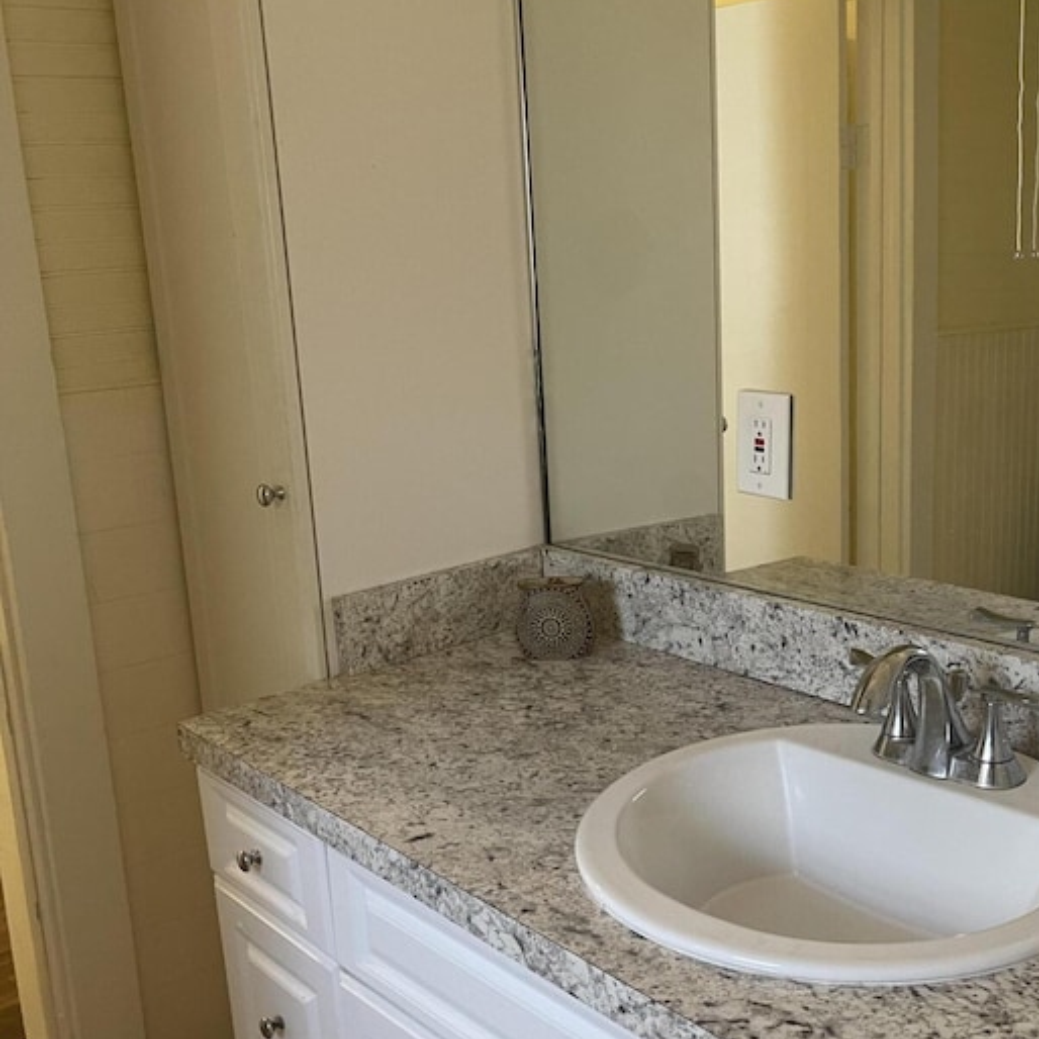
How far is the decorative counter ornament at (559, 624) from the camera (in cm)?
174.1
